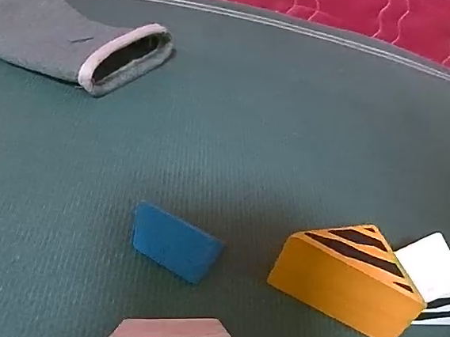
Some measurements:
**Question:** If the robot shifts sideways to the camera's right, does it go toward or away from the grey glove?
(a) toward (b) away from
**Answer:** (b) away from

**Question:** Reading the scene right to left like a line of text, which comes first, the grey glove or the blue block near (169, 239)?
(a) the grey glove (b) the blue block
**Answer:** (b) the blue block

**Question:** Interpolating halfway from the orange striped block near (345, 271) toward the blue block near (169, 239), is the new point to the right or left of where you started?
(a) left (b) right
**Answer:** (a) left

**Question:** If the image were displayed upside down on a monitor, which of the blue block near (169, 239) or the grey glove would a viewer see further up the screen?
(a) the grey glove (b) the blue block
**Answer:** (b) the blue block

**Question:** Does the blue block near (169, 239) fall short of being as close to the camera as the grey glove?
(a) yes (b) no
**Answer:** (b) no

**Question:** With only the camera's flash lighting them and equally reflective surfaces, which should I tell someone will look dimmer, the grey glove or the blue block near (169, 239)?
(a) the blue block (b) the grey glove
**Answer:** (b) the grey glove

